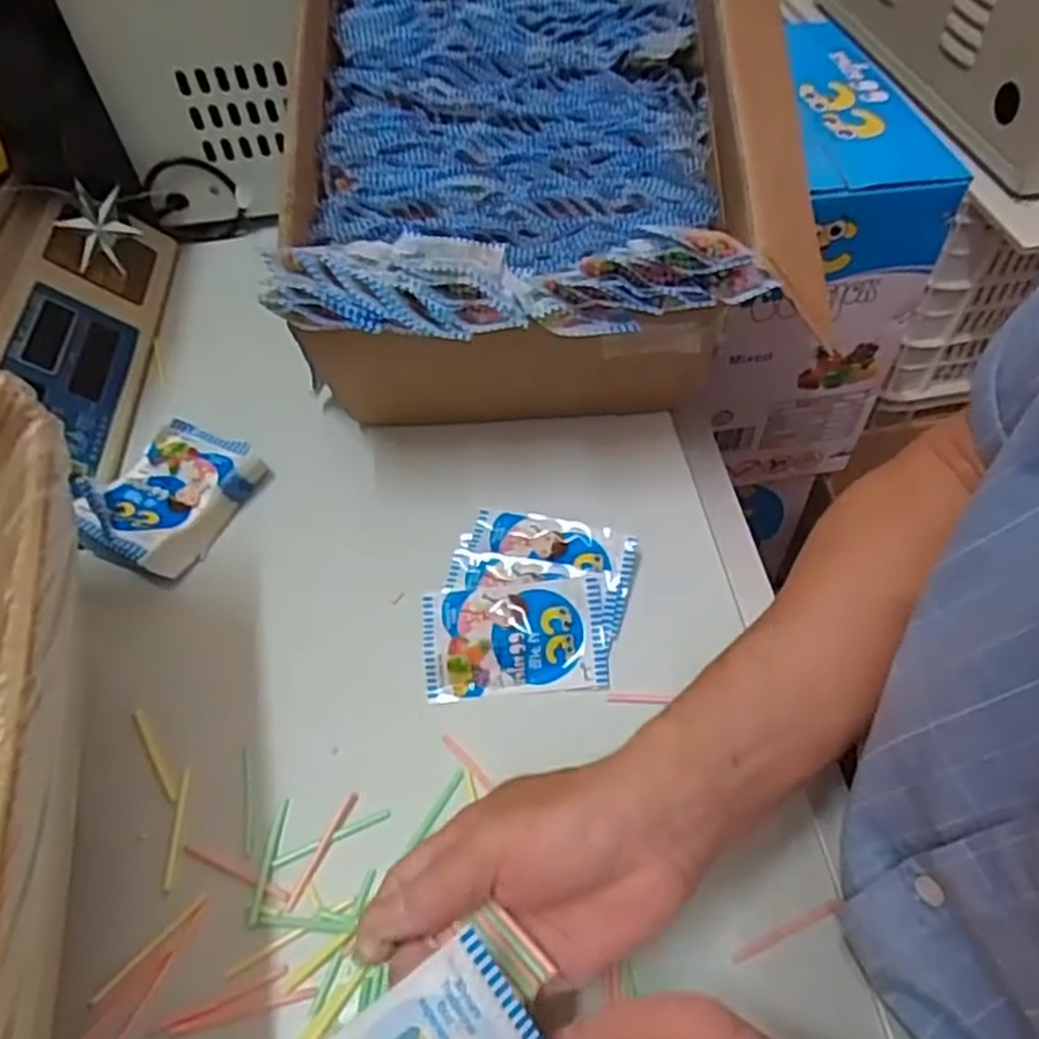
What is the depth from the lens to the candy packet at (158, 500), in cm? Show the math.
Edge pixels: (208, 432), (104, 559)
Physical size across the view ≈ 10.8 cm
Apparent size = sqrt((208 - 104)^2 + (559 - 432)^2) = 164 px
Focal length ≈ 800 px
Depth = focal length * physical size / apparent size = 800 * 10.8 / 164 = 52.7 cm
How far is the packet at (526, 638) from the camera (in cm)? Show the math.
Edge pixels: (422, 649), (603, 631)
Physical size across the view ≈ 10.5 cm
Apparent size = sqrt((603 - 422)^2 + (649 - 631)^2) = 182 px
Depth = focal length * physical size / apparent size = 800 * 10.5 / 182 = 46.2 cm
